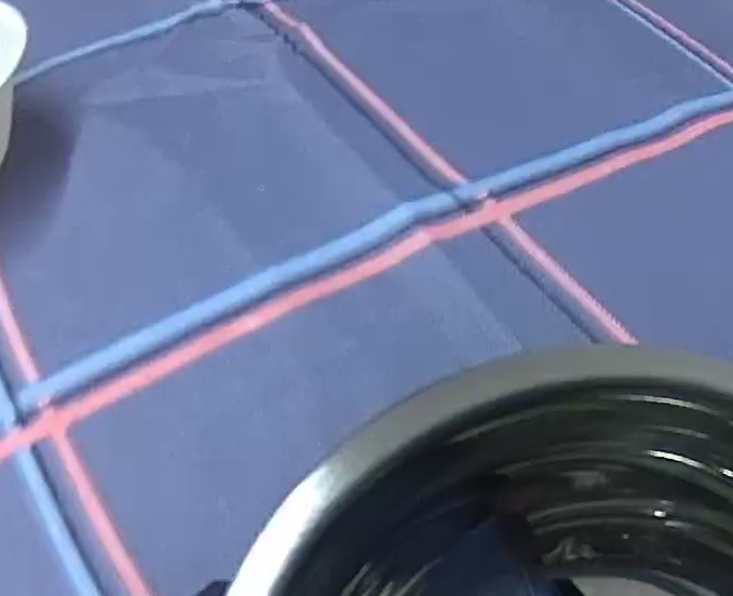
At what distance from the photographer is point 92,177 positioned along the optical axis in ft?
0.854

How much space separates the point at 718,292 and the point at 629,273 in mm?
29

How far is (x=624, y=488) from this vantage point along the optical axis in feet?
0.473

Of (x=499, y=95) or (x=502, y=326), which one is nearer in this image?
(x=502, y=326)

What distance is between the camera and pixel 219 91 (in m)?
0.293

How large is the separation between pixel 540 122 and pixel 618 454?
0.174 metres

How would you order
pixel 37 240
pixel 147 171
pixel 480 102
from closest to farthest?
pixel 37 240 → pixel 147 171 → pixel 480 102

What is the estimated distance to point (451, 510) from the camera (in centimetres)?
13.8

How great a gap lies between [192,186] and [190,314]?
0.179ft

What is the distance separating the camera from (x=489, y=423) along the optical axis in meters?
0.132

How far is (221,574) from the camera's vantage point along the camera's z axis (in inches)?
6.78

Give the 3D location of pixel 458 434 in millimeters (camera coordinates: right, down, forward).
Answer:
(15, 22, 130)

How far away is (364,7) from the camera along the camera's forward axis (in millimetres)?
339

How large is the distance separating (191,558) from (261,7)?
0.249 meters

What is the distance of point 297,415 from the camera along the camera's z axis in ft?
0.660

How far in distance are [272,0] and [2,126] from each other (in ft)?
0.480

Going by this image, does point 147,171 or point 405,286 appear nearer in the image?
point 405,286

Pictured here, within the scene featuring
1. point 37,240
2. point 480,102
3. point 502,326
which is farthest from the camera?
point 480,102

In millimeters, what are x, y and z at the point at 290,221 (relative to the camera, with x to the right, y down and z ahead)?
(-23, -24, 247)

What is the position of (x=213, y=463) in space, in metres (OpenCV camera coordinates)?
(-0.038, 0.040, 0.191)

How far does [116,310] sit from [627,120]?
19.6 centimetres

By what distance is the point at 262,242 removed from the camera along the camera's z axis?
24.1 cm

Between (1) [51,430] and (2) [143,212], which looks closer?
(1) [51,430]
